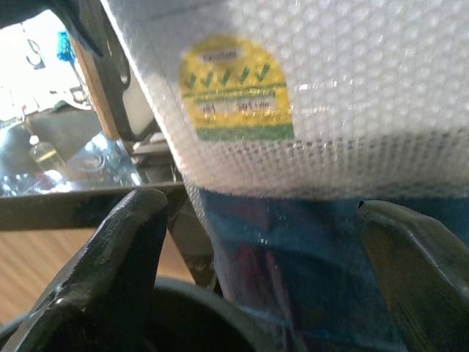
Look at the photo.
The real-world width of the yellow sticker at (236, 88) is close to 0.08 metres.
